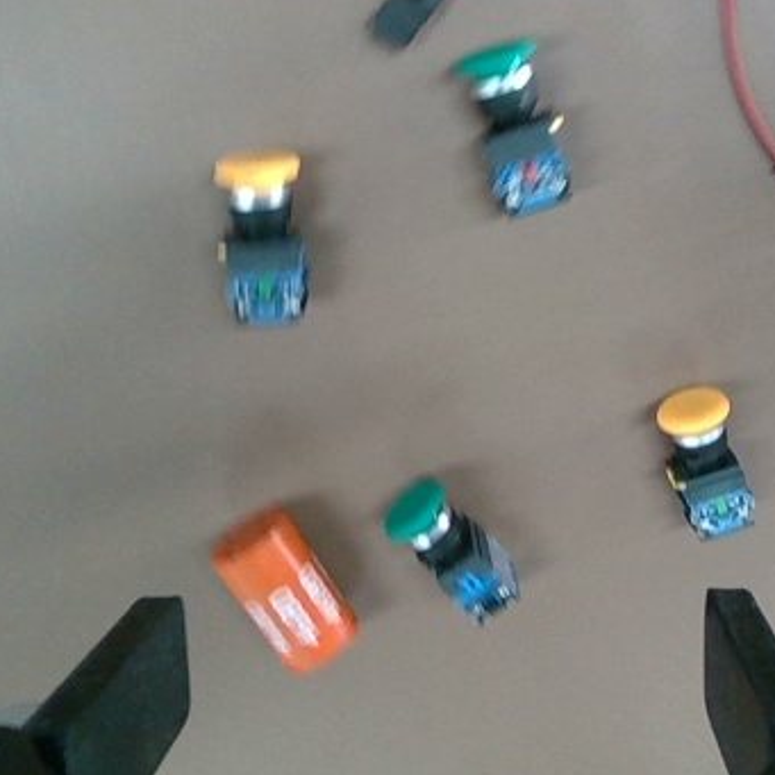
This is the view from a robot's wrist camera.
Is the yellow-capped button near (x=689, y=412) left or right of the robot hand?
My answer: right.
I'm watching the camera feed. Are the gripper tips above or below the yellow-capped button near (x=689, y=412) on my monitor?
The gripper tips appear below the yellow-capped button near (x=689, y=412) in the picture.
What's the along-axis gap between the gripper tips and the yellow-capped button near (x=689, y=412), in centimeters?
Around 30.2cm to go.
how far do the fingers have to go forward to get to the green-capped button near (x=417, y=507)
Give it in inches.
11.6in along the approach axis.
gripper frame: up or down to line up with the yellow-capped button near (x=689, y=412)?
Move down.
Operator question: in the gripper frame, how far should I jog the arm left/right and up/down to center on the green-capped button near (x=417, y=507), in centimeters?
It's 3.8cm left and 8.4cm down in the gripper's frame.
